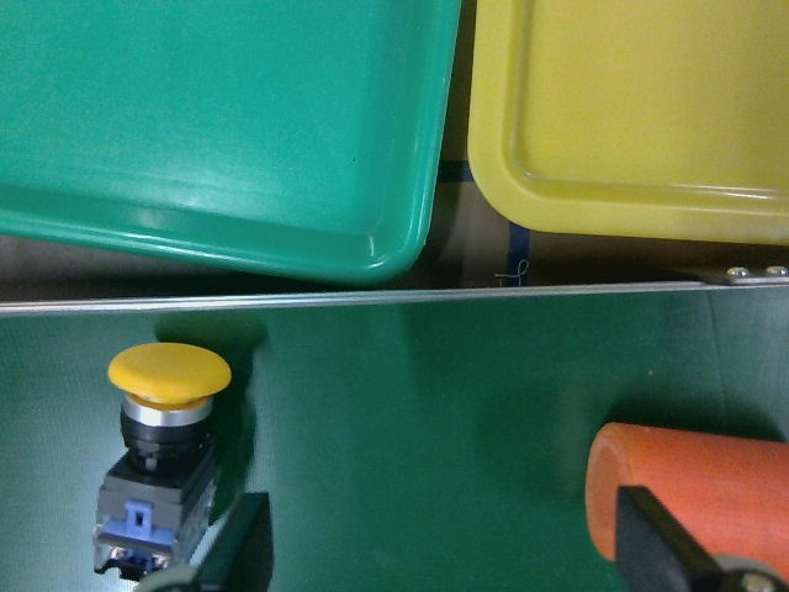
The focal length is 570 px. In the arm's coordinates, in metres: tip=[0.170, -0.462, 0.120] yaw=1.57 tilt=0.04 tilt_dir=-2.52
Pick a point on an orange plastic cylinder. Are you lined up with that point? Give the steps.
Orange plastic cylinder: pixel (724, 484)
Spot straight below the gripper: (432, 439)
Offset right in the image: about 0.097 m
Offset up in the image: about -0.010 m
Image right, in the arm's axes = (cos(yaw), sin(yaw)) = (cos(1.57), sin(1.57)) = (0.001, 1.000)
Image up, in the arm's axes = (-sin(yaw), cos(yaw)) = (-1.000, 0.001)
Move = offset right * image right + offset up * image up = 0.097 * (0.001, 1.000) + (-0.010) * (-1.000, 0.001) = (0.010, 0.097) m
New position = tip + move = (0.170, -0.462) + (0.010, 0.097) = (0.180, -0.365) m
Distance to move = sqrt(0.010^2 + 0.097^2) = 0.098 m
Lined up (within 0.02 m)? 0.098 >= 0.02, so no
